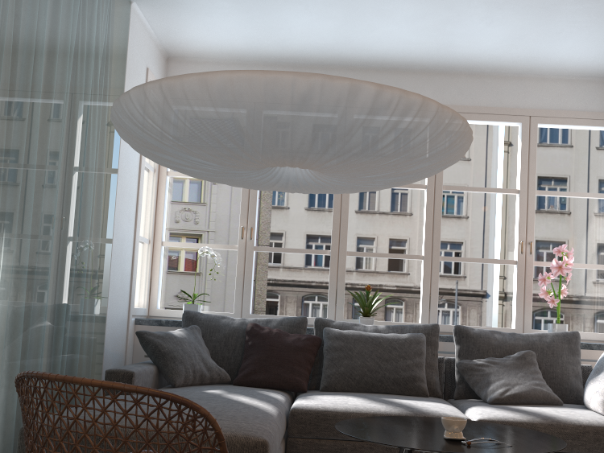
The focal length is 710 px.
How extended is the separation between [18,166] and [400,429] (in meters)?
1.92

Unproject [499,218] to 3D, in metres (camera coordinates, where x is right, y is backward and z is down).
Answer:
(7.77, -27.81, -0.31)

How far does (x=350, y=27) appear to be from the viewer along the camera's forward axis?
15.6 feet

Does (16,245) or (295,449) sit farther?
(295,449)

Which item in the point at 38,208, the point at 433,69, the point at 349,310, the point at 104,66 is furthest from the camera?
the point at 349,310

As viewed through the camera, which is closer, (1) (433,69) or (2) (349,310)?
(1) (433,69)

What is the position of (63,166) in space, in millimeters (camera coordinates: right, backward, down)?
(-1174, -3562, -295)

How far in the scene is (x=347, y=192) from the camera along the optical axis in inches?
130

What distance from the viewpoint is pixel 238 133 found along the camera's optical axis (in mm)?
2478

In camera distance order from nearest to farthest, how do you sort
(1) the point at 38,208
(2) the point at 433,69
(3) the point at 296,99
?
(3) the point at 296,99 → (1) the point at 38,208 → (2) the point at 433,69

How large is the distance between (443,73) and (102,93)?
258cm

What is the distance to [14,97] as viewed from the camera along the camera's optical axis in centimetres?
302

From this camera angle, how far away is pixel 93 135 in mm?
3982

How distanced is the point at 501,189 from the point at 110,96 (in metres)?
2.84

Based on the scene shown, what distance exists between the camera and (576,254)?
51.8 m

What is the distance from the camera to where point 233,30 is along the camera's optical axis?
4.91m

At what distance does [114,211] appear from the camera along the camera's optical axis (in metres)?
4.41

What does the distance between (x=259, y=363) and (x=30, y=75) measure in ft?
6.89

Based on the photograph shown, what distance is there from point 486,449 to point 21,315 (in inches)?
80.9

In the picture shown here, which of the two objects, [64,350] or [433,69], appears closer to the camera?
[64,350]

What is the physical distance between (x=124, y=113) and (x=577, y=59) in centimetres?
358

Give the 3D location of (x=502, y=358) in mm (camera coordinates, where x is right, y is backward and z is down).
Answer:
(1252, -4367, 823)

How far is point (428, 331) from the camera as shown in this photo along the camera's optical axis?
4575 mm
